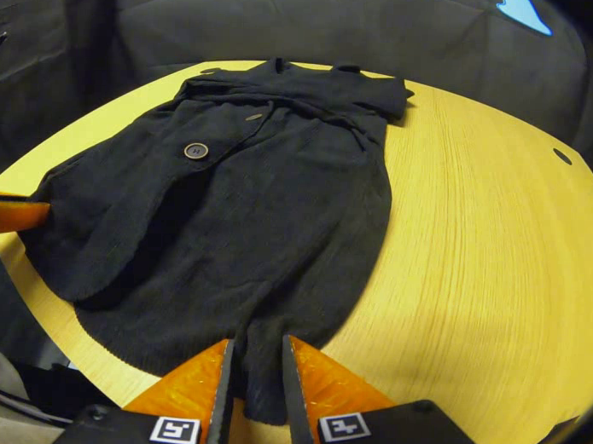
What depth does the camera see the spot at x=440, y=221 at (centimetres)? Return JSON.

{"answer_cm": 23.0}

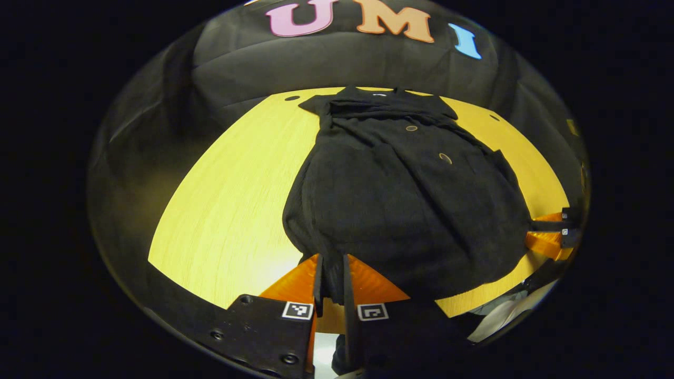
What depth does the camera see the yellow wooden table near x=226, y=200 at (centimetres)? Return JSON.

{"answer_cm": 19.4}

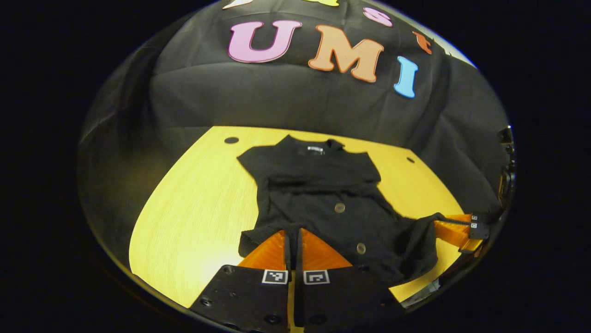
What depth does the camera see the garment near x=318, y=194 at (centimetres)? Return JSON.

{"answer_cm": 30.2}

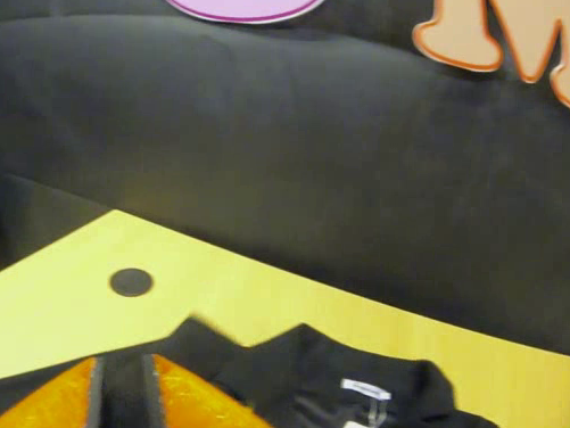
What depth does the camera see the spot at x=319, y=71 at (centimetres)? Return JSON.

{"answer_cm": 43.3}

